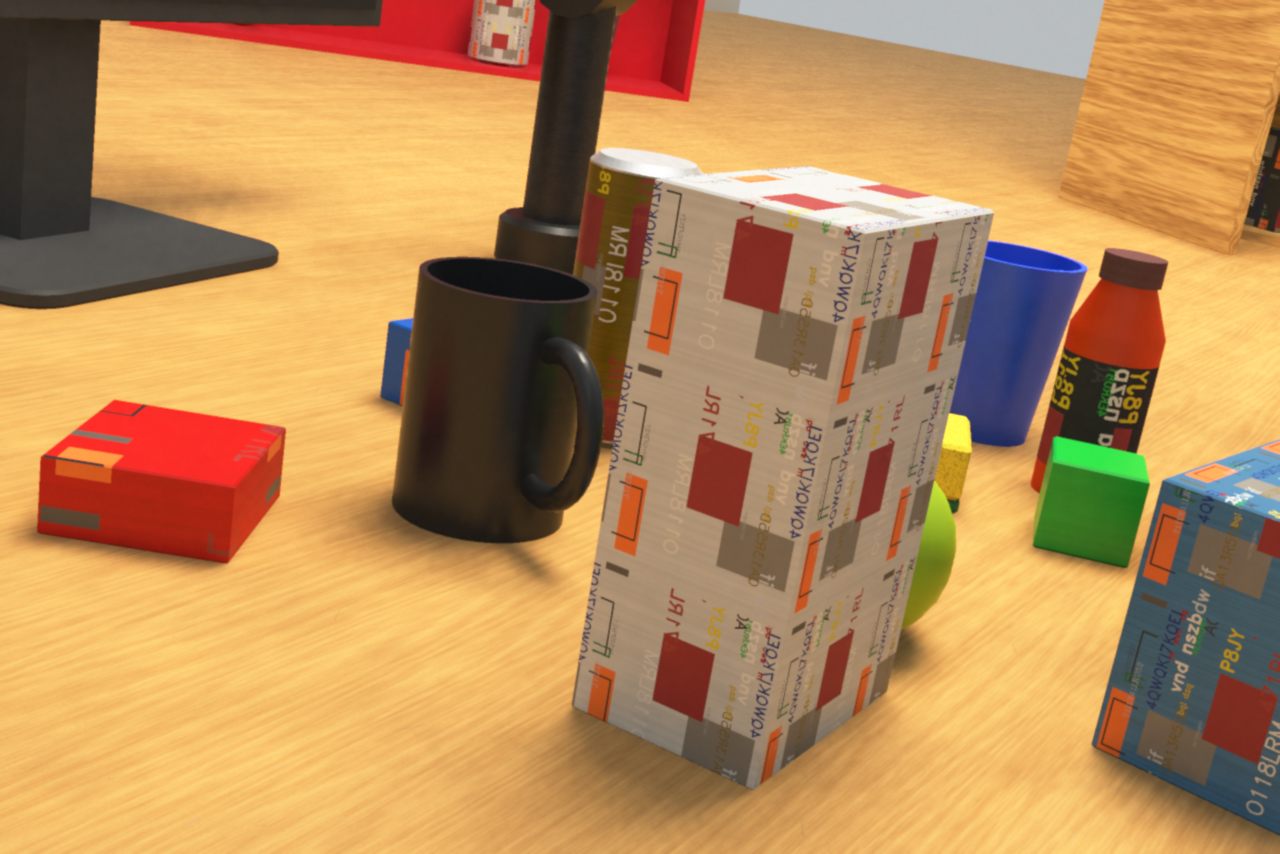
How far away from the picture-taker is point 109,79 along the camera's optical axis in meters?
1.652

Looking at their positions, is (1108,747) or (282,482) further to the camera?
(282,482)

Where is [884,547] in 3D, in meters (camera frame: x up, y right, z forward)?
(-0.038, 0.076, 0.501)

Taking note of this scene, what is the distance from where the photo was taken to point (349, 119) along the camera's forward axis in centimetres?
164.8

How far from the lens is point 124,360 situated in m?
0.764

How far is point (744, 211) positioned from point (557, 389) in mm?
188

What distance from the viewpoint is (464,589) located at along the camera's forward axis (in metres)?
0.572

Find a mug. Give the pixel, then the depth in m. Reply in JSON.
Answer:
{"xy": [497, 401], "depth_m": 0.599}

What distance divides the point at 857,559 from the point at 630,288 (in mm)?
271

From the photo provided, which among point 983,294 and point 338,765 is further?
point 983,294

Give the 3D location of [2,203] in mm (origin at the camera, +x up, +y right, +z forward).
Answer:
(127, -363, 912)

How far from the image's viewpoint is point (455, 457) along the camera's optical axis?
60.7 cm

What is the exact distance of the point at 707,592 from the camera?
0.464 m

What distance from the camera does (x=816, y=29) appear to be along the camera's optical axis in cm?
539.7

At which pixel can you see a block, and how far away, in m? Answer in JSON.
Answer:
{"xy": [1091, 502], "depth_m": 0.700}

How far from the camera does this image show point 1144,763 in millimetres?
518

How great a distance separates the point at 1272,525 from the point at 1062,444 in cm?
24.5

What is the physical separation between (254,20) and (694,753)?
0.715 meters
